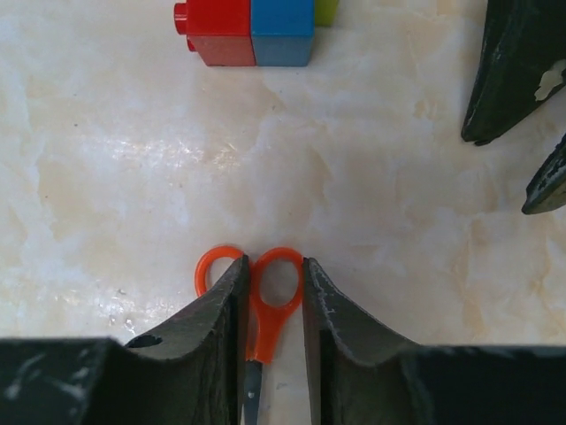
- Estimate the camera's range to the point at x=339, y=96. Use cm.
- 14.8 cm.
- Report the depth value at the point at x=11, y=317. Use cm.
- 15.3 cm.
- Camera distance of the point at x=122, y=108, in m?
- 0.147 m.
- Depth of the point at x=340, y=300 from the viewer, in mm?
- 102 mm.
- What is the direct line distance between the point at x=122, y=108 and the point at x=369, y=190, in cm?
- 10.1 cm.
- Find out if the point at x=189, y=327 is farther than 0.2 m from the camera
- No.
